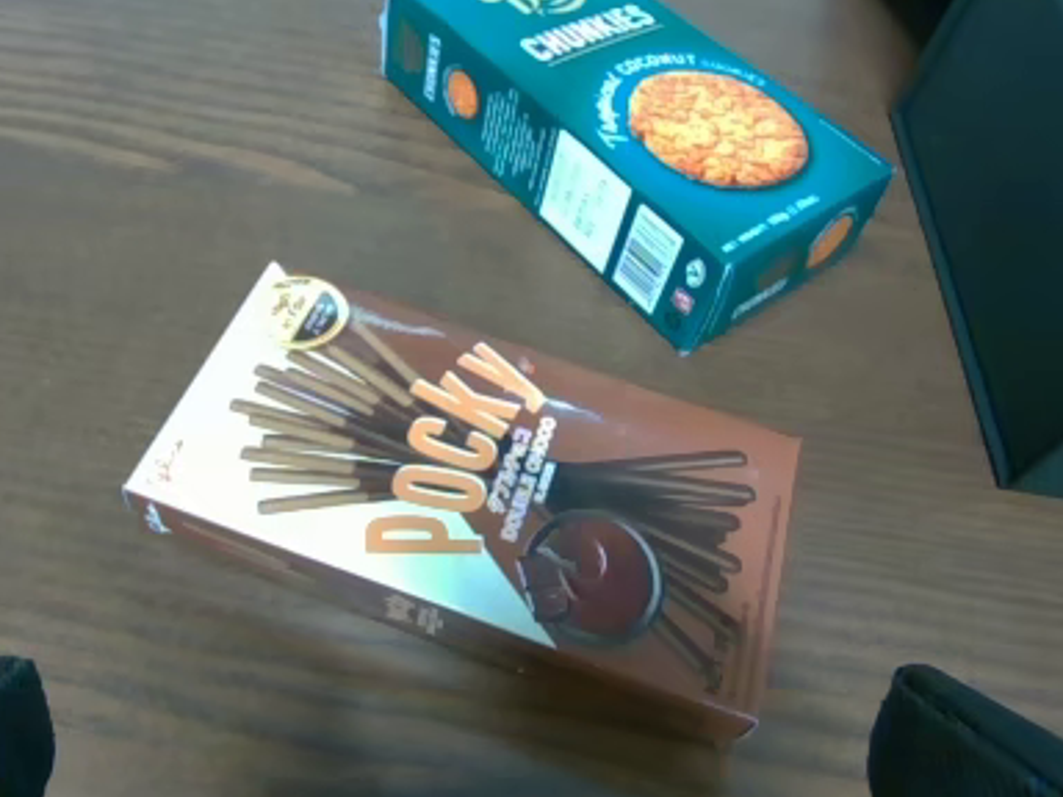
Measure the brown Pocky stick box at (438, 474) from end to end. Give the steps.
Physical size ≈ 14.5 cm
Edges: (189, 384), (777, 597)
Size in the image = sqrt((777 - 189)^2 + (597 - 384)^2) = 625 px
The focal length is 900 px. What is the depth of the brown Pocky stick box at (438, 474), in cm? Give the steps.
Depth = focal length * physical size / size in the image = 900 * 14.5 / 625 = 20.9 cm
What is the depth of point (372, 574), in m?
0.195
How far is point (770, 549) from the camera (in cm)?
20.7
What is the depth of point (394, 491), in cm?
20.6
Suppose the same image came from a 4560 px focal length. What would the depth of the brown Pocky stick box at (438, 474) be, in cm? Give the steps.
Depth = focal length * physical size / size in the image = 4560 * 14.5 / 625 = 105.8 cm
